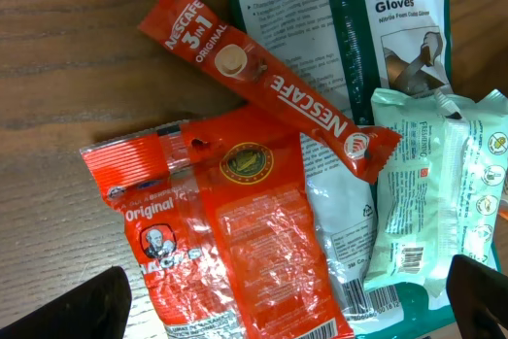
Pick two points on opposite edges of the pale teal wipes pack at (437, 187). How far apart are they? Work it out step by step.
Actual size ≈ 13.2 cm
Endpoints: (433, 295), (441, 93)
Size in the image = √((441 - 433)² + (295 - 93)²) = 202 px
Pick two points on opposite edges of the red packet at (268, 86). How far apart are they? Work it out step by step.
Actual size ≈ 2.7 cm
Endpoints: (256, 104), (284, 64)
Size in the image = √((284 - 256)² + (104 - 64)²) = 49 px
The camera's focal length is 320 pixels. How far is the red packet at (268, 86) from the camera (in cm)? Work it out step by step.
Distance = focal length · actual size / size in the image = 320 · 2.7 / 49 = 17.6 cm
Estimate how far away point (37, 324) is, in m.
0.064
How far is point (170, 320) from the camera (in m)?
0.166
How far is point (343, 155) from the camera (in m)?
0.178
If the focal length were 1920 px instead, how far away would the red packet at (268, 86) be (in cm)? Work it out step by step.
Distance = focal length · actual size / size in the image = 1920 · 2.7 / 49 = 105.8 cm
